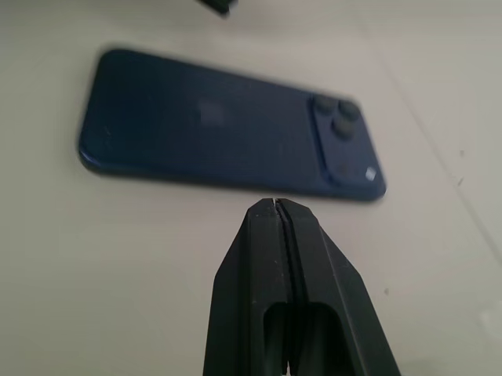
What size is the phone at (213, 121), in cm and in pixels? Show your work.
Actual span ≈ 16.2 cm
Opposite edges: (87, 108), (370, 138)
Span in the image = √((370 − 87)² + (138 − 108)²) = 285 px
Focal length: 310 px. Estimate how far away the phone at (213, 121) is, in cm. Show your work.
Depth = focal length × actual span / span in the image = 310 × 16.2 / 285 = 17.6 cm
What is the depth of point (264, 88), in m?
0.188
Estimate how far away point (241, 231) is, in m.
0.076
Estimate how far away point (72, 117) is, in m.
0.142
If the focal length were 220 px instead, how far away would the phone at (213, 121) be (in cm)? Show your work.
Depth = focal length × actual span / span in the image = 220 × 16.2 / 285 = 12.5 cm
